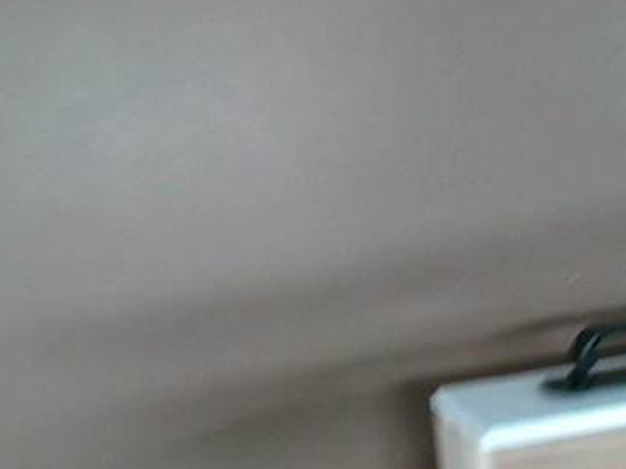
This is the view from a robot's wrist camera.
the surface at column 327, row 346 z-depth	0.512 metres.
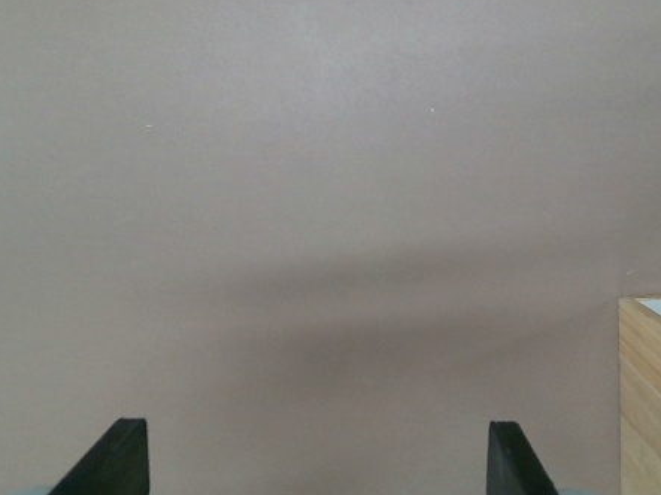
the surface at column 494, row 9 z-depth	0.525 metres.
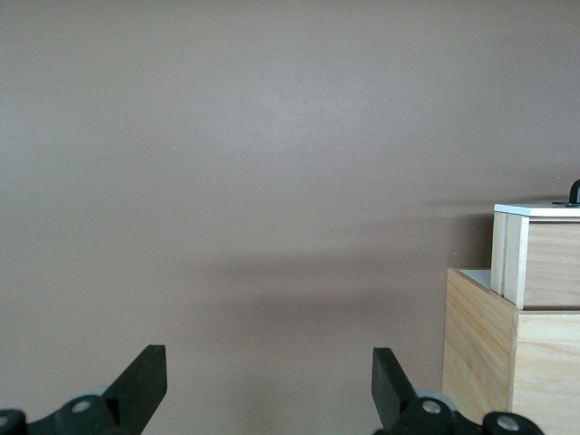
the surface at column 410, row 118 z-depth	0.560 metres.
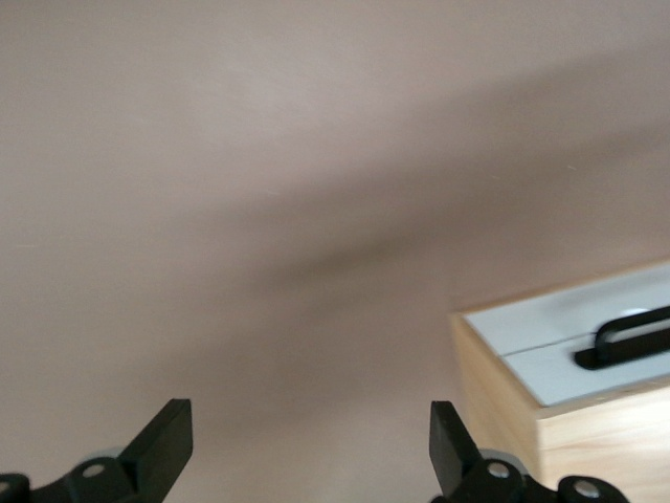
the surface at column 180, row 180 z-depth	0.442 metres.
